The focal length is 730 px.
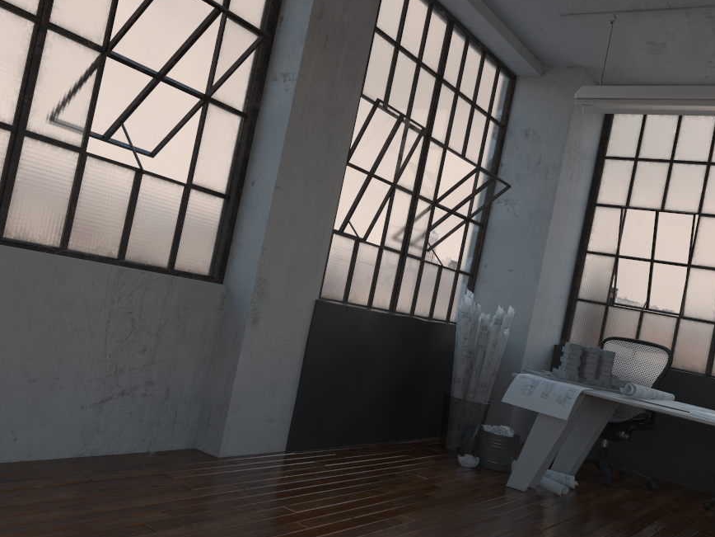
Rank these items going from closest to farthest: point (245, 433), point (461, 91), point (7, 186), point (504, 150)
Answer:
point (7, 186) < point (245, 433) < point (461, 91) < point (504, 150)

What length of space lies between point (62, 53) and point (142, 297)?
114 cm

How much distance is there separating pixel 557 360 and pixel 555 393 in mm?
2442

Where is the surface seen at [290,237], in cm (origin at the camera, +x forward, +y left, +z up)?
(401, 37, 17)

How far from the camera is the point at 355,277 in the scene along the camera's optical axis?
16.5ft

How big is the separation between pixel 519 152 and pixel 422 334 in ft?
6.80

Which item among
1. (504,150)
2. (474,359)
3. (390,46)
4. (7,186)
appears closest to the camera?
(7,186)

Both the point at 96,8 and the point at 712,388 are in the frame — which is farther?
the point at 712,388

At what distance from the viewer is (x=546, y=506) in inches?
166

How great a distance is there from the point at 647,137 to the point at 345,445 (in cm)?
407

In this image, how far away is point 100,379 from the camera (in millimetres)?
3348

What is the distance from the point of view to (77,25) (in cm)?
310

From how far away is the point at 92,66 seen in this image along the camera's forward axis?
10.4 feet

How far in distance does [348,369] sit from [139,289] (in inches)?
63.8

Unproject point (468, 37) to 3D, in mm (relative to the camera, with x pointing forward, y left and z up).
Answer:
(5762, -870, 1810)

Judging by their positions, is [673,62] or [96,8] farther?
[673,62]

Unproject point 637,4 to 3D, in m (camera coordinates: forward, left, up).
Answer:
(4.93, -1.88, 1.77)

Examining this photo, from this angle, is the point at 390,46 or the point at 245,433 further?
the point at 390,46

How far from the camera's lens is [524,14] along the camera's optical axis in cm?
544

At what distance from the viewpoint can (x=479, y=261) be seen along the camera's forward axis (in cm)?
646

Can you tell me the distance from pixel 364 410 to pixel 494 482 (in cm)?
95

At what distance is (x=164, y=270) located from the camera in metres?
3.62

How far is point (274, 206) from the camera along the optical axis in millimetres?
3872
